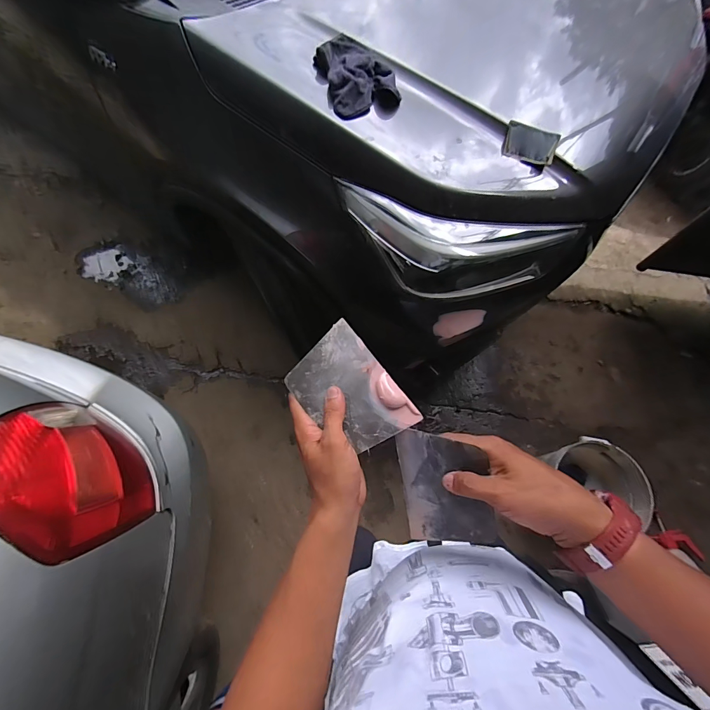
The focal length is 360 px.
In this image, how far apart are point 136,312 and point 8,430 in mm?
1245

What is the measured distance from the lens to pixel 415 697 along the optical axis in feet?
0.813

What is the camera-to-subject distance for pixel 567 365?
5.096 feet

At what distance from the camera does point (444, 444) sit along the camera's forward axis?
38.1cm

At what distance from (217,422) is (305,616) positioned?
1.258 metres

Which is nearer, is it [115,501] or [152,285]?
[115,501]

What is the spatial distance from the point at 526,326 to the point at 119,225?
201.5cm

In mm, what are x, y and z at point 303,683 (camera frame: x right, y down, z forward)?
(-45, 288, 319)

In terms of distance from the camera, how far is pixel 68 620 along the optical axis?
0.559 metres

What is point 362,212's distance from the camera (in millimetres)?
744

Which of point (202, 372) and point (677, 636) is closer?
point (677, 636)

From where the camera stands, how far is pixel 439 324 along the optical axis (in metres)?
0.874

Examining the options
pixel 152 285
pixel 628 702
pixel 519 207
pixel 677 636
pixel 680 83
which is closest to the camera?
pixel 628 702

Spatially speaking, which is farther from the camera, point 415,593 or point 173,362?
point 173,362

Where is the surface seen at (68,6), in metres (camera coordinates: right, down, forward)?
(-0.626, -0.762, 0.792)

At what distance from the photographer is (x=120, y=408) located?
0.879 meters

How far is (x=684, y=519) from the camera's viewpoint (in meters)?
1.373

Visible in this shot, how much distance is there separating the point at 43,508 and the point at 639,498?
156.5 centimetres

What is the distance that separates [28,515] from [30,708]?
10.26 inches

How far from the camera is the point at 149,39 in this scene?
741 millimetres

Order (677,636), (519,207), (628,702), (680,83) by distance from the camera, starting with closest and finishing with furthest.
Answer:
(628,702), (677,636), (519,207), (680,83)

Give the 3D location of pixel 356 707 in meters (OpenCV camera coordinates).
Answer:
(0.001, 0.247, 0.254)

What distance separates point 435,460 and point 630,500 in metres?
1.231
